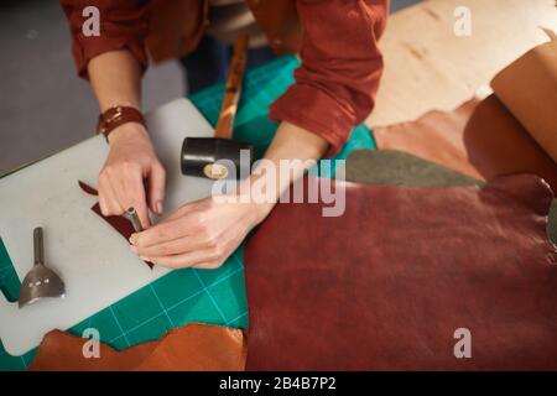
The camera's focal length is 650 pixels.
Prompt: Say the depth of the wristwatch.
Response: Roughly 85.5 centimeters.

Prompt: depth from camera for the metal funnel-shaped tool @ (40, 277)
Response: Roughly 75.8 centimeters.

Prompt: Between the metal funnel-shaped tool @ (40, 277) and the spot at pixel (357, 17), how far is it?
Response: Roughly 48.3 centimeters.

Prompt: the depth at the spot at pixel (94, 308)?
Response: Roughly 75.7 centimeters.

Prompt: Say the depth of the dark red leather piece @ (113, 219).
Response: Roughly 80.7 centimeters.

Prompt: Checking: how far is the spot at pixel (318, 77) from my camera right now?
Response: Roughly 80.9 centimeters.

